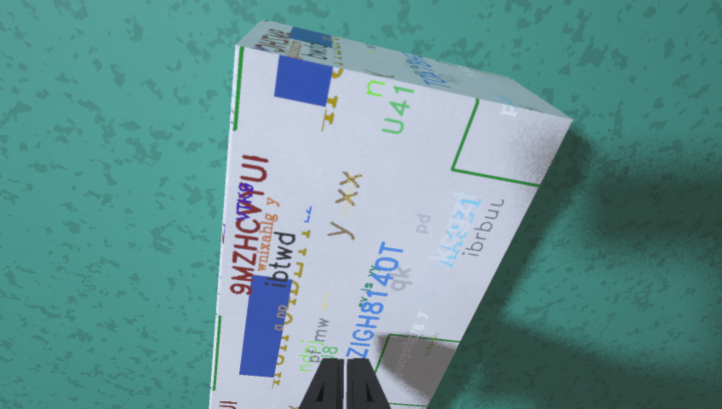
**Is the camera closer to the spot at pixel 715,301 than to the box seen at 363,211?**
No

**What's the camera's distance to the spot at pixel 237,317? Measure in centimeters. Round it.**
Approx. 12 cm

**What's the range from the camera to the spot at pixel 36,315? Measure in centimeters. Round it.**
Approx. 17 cm

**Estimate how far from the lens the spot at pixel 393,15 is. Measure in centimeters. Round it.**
Approx. 12 cm

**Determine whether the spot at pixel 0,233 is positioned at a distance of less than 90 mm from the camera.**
No

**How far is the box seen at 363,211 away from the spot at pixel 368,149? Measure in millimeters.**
Approx. 17 mm

